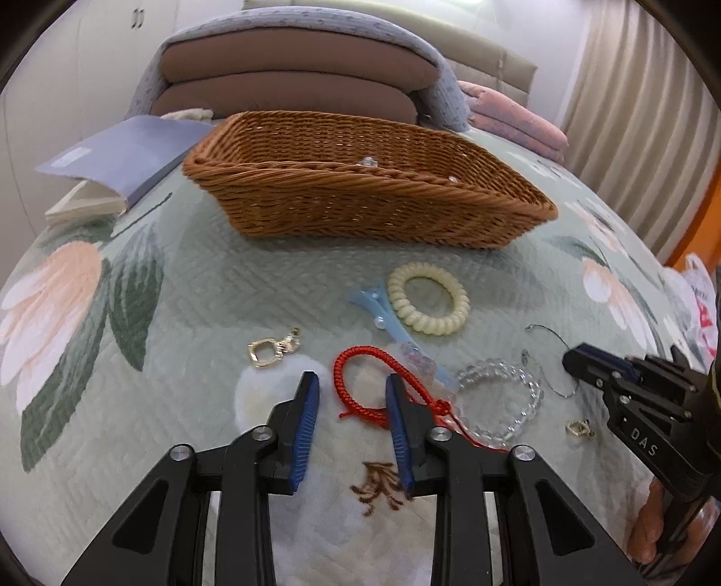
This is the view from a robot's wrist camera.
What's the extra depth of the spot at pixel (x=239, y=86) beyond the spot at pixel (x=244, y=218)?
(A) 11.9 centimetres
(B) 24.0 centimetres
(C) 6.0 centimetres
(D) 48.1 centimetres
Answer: B
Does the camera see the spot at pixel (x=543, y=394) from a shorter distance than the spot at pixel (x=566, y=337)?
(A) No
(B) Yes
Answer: B
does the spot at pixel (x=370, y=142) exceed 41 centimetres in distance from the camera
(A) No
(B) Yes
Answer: A
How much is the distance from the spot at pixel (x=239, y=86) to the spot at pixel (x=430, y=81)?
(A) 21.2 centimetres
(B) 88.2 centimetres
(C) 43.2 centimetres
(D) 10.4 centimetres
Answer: C
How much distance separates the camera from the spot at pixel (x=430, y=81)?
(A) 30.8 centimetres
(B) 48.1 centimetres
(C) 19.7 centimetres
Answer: B
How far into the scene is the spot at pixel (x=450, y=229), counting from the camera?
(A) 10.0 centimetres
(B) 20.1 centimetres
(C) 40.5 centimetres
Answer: B
